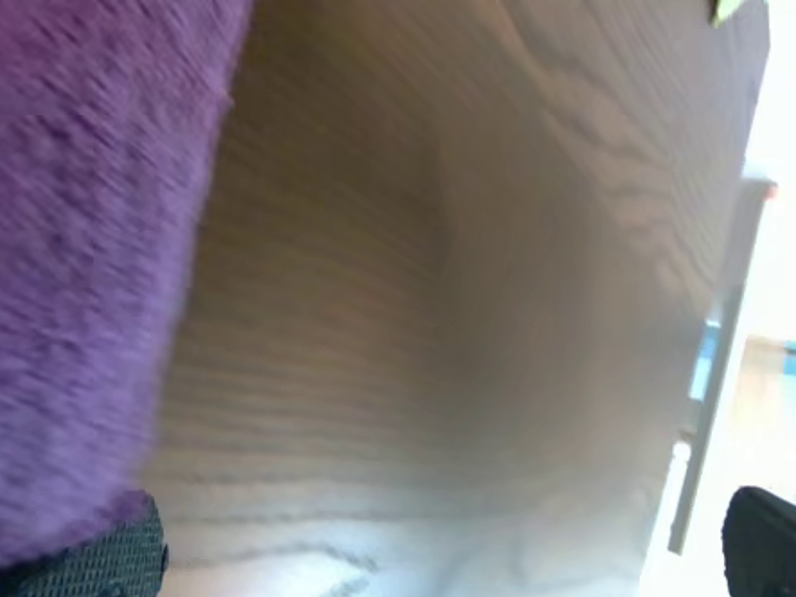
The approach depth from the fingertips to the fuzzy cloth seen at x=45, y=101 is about 1.0 in.
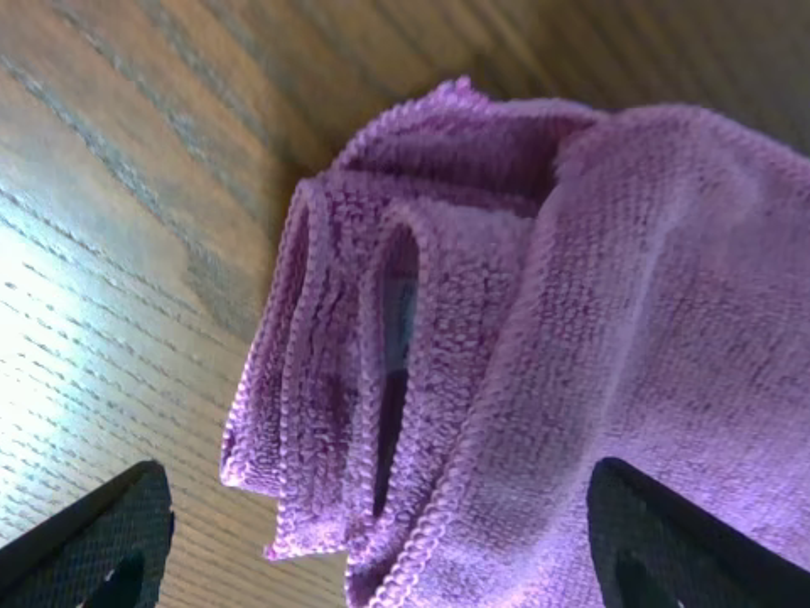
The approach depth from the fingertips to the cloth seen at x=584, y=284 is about 0.6 in.
